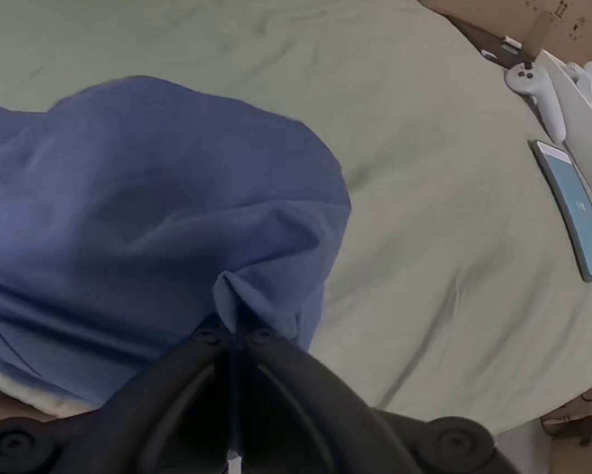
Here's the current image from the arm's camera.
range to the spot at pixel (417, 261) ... 17.7 centimeters
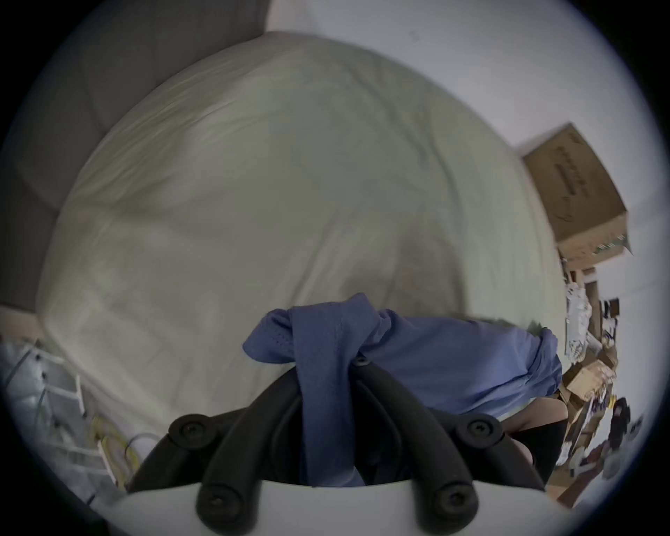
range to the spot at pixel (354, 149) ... 23.5 centimeters
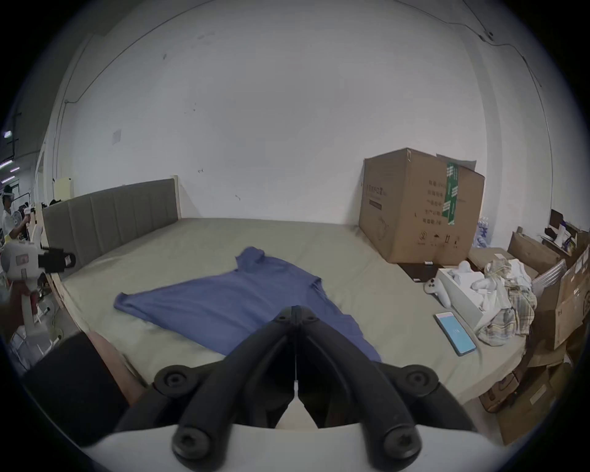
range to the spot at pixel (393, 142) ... 103.4 centimeters
